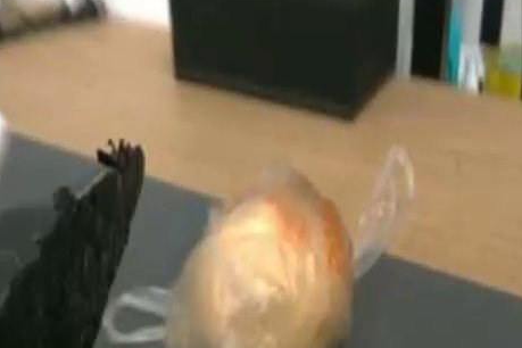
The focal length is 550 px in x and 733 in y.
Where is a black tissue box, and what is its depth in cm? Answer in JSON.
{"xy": [287, 22], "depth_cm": 49.1}
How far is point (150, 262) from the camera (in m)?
0.334
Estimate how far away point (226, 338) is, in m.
0.240
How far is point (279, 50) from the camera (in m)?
0.503
